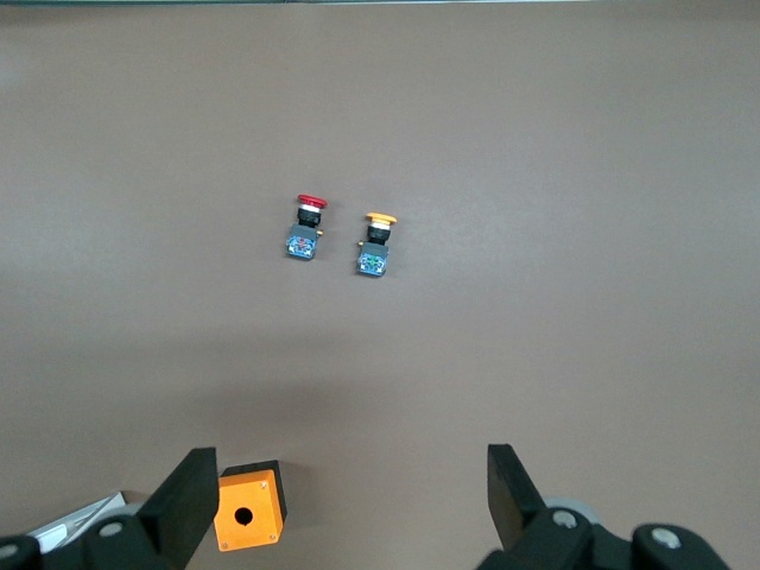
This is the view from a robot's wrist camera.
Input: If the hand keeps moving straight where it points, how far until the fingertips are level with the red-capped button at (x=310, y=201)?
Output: 0.423 m
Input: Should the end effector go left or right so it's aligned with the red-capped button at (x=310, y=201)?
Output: Left
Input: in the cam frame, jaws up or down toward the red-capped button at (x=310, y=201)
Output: Up
